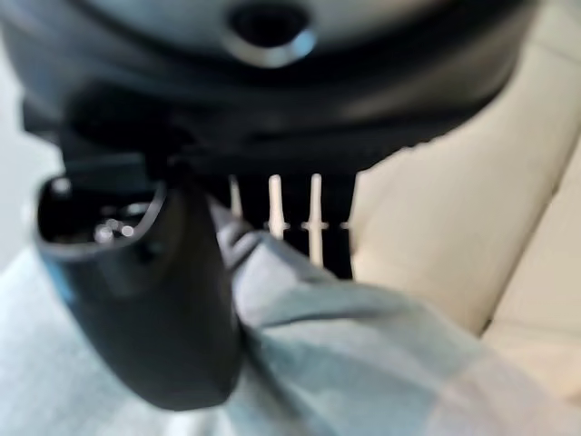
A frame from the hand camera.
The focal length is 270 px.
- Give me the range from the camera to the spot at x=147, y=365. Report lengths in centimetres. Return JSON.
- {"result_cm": 7.9}
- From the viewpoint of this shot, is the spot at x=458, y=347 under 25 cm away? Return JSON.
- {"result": true}
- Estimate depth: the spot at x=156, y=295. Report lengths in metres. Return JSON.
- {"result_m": 0.066}
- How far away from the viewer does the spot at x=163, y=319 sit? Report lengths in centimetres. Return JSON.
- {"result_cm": 7.1}
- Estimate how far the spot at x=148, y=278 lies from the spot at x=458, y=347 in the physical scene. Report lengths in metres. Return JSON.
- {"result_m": 0.118}
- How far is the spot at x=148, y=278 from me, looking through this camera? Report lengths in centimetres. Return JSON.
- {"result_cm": 6.2}
